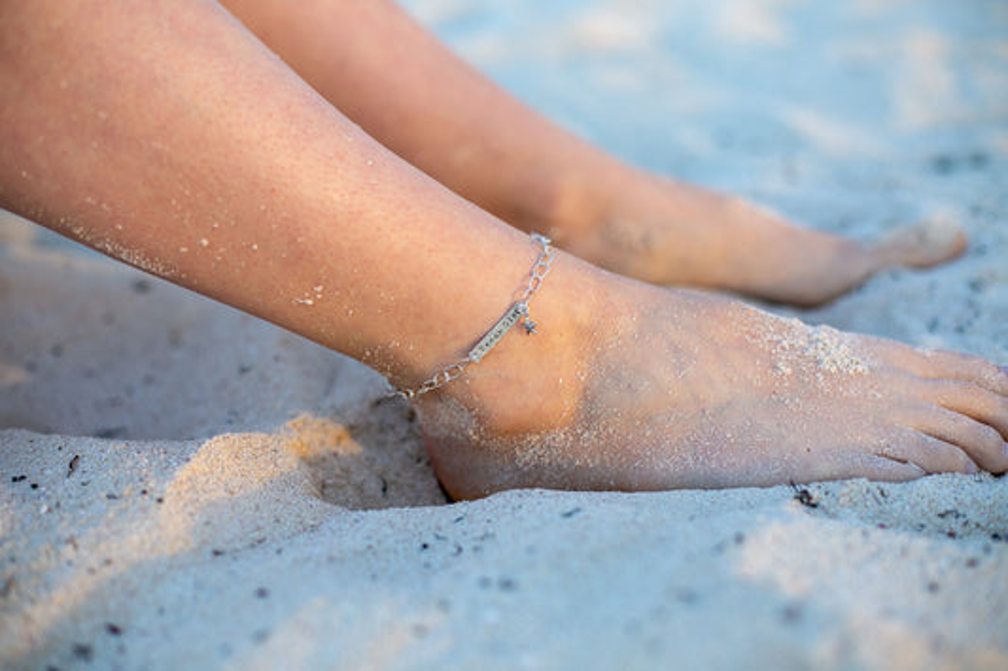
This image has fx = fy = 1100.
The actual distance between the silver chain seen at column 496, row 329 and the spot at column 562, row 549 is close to 4 inches.
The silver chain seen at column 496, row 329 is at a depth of 16 inches.
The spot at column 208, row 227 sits 15 inches from the camera.
